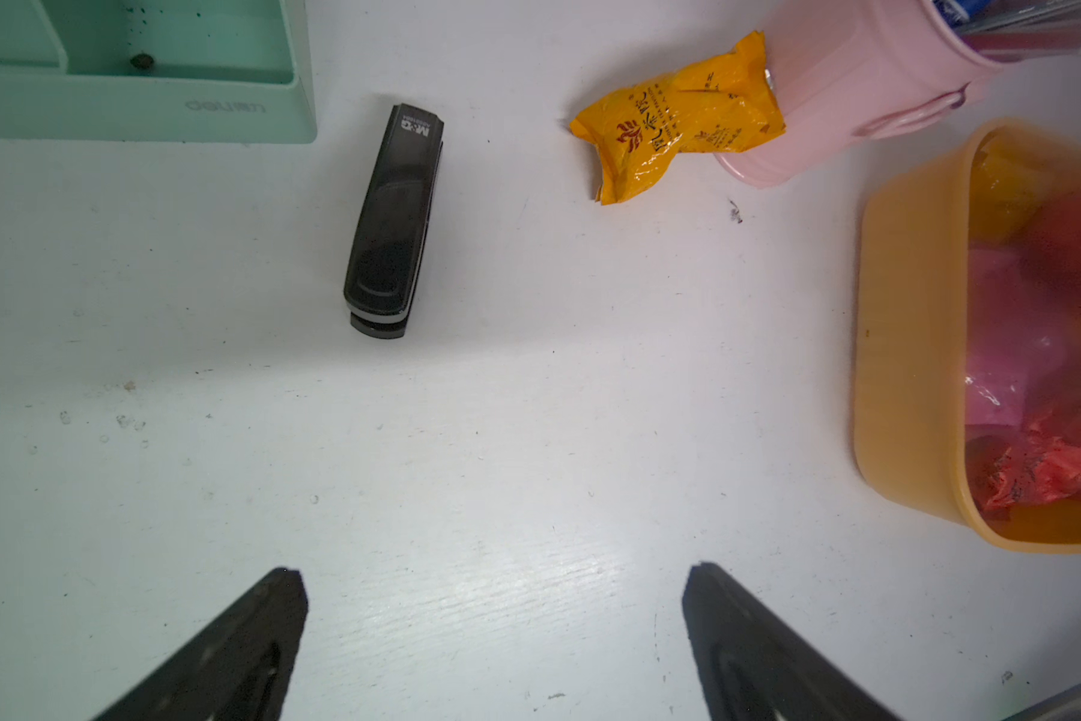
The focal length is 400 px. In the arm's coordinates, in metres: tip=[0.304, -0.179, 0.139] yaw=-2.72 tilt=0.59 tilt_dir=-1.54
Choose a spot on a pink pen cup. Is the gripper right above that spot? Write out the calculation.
Pink pen cup: pixel (851, 86)
Going straight down, the gripper lands at: (441, 473)
Error right in the picture ≈ 0.192 m
Error up in the picture ≈ 0.182 m
Picture right, in the arm's axes = (cos(yaw), sin(yaw)) = (cos(-2.72), sin(-2.72)) = (-0.912, -0.409)
Picture up, in the arm's axes = (-sin(yaw), cos(yaw)) = (0.409, -0.912)
Move = error right × picture right + error up × picture up = 0.192 × (-0.912, -0.409) + 0.182 × (0.409, -0.912) = (-0.101, -0.245) m
Target = tip + move = (0.304, -0.179) + (-0.101, -0.245) = (0.203, -0.424) m
Distance to move = √((-0.101)² + (-0.245)²) = 0.265 m
Lined up (within 0.02 m)? 0.265 ≥ 0.02, so no
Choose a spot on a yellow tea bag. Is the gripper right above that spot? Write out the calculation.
Yellow tea bag: pixel (677, 119)
Going straight down, the gripper lands at: (441, 473)
Error right in the picture ≈ 0.120 m
Error up in the picture ≈ 0.176 m
Picture right, in the arm's axes = (cos(yaw), sin(yaw)) = (cos(-2.72), sin(-2.72)) = (-0.912, -0.409)
Picture up, in the arm's axes = (-sin(yaw), cos(yaw)) = (0.409, -0.912)
Move = error right × picture right + error up × picture up = 0.120 × (-0.912, -0.409) + 0.176 × (0.409, -0.912) = (-0.037, -0.210) m
Target = tip + move = (0.304, -0.179) + (-0.037, -0.210) = (0.267, -0.389) m
Distance to move = √((-0.037)² + (-0.210)²) = 0.213 m
Lined up (within 0.02 m)? 0.213 ≥ 0.02, so no
